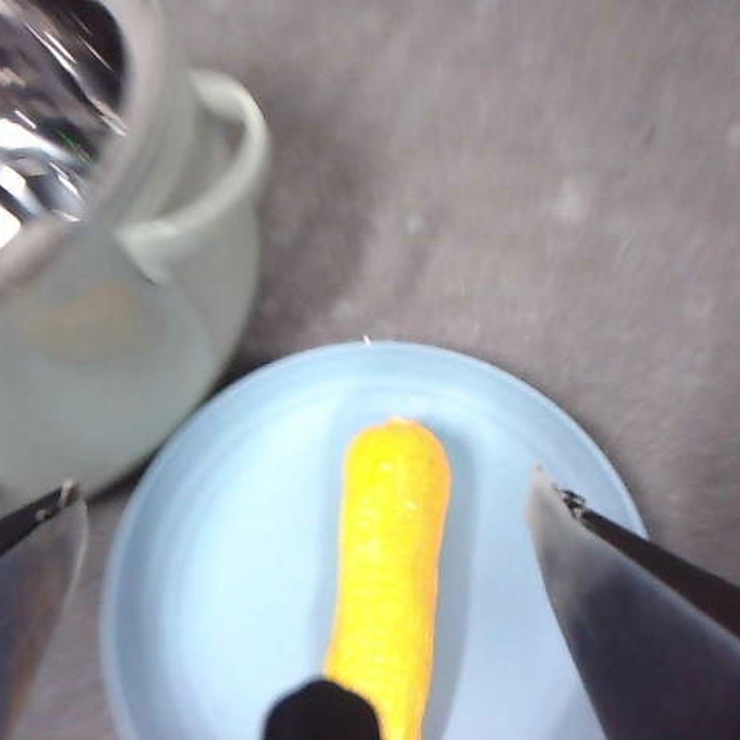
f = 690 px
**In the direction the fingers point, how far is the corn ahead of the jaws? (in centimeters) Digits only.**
8.4

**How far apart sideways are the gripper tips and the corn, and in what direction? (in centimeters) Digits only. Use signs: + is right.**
+2.8

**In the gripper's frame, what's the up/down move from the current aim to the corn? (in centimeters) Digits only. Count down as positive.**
+7.8

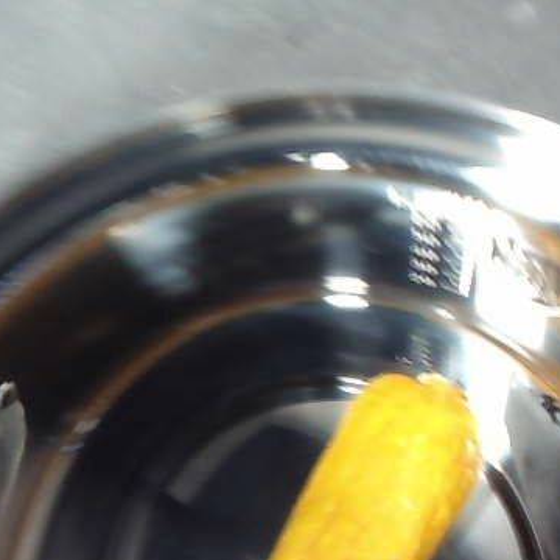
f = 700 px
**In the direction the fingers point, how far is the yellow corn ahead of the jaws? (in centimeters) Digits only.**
3.2

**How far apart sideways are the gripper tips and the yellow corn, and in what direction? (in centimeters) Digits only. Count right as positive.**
+2.9

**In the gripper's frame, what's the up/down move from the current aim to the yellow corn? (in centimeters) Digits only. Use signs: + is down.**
+5.1

